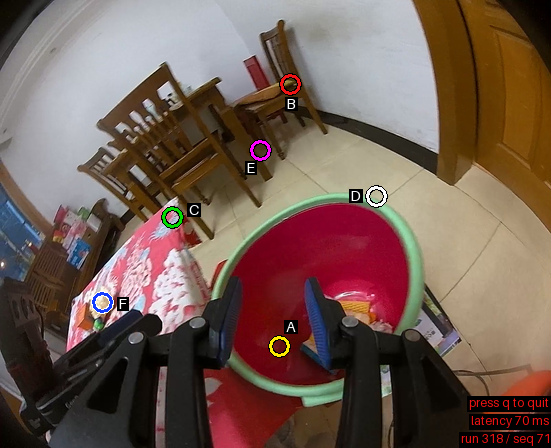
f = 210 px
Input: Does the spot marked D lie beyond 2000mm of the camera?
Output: nope
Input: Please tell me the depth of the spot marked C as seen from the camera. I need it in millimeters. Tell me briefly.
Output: The spot marked C sits 419mm from the camera.
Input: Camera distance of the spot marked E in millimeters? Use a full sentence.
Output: The estimated depth of the spot marked E from the camera is 1749mm.
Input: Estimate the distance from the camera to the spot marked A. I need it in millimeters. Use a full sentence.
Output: In this image, the depth of the spot marked A is roughly 316mm.
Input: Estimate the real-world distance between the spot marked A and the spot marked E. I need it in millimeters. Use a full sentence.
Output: The spot marked A and the spot marked E are 1680mm apart.
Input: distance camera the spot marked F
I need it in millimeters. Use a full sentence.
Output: The camera's distance to the spot marked F comes out to 289mm.
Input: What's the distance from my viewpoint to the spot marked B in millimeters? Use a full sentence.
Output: The spot marked B appears at a camera distance of 1247mm.
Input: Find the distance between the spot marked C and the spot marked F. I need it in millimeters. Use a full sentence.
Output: The straight-line distance between the spot marked C and the spot marked F is 239mm.
